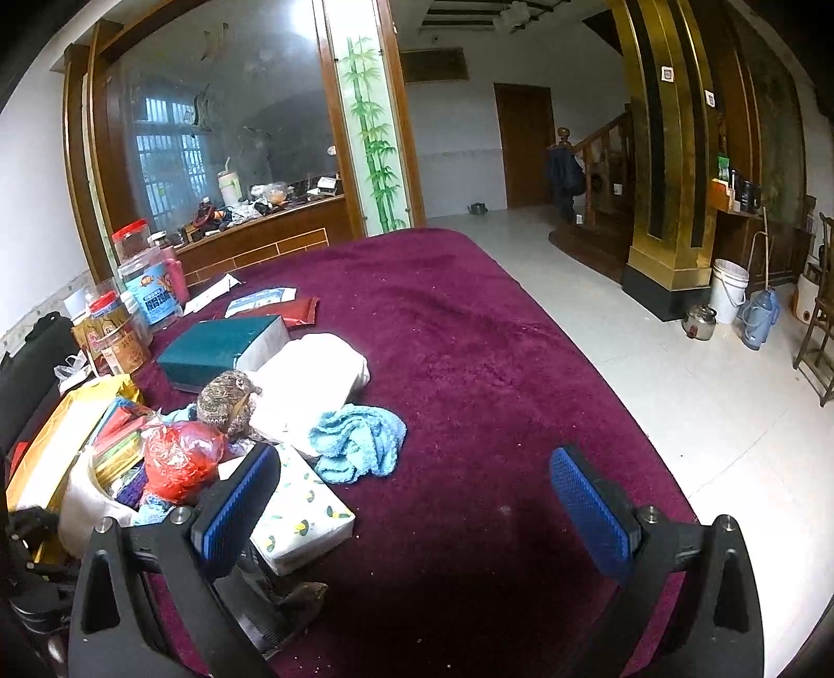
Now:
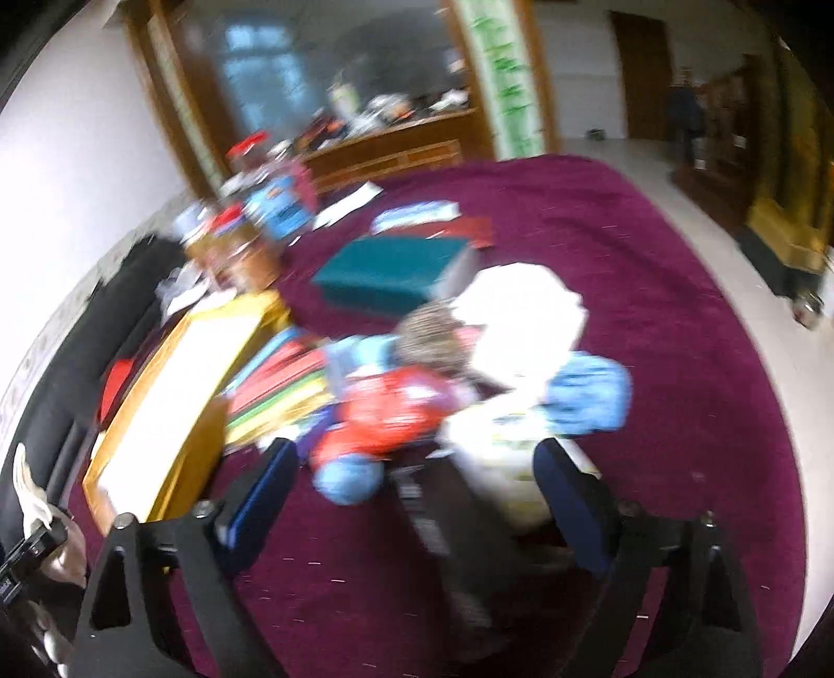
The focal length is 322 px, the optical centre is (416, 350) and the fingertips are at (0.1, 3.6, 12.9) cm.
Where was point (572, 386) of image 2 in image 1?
[330, 435]
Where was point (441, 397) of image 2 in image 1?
[210, 447]
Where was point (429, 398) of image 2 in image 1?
[194, 446]
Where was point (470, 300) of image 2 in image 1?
[268, 369]
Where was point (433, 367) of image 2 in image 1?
[219, 428]
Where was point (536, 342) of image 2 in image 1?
[306, 399]
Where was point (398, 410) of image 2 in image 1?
[173, 456]
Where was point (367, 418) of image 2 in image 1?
[153, 463]
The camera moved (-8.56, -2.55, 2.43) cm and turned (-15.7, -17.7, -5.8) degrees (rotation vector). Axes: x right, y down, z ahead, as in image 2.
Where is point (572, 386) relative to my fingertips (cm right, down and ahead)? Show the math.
Same point in image 1: (330, 435)
Lens distortion: too large to triangulate
Depth by eye ~ 17.3 cm
Right of the camera ~ 9.2 cm
Down from the camera ~ 2.1 cm
Offset = (right, down, depth) - fingertips = (9.2, 2.1, 17.3) - (0.1, 3.6, 12.9) = (9.1, -1.5, 4.4) cm
Is that point where the fingertips would close? no
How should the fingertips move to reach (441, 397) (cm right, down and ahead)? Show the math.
Same point in image 1: (210, 447)
Lens distortion: too large to triangulate
Depth by eye ~ 16.7 cm
Right of the camera = (x - centre x) * depth / focal length = (441 - 416) * 16.7 / 322 = 1.3 cm
Down from the camera = (y - centre y) * depth / focal length = (397 - 350) * 16.7 / 322 = 2.4 cm
Offset = (right, down, depth) - fingertips = (1.3, 2.4, 16.7) - (0.1, 3.6, 12.9) = (1.2, -1.2, 3.8) cm
Is that point where the fingertips would close? no
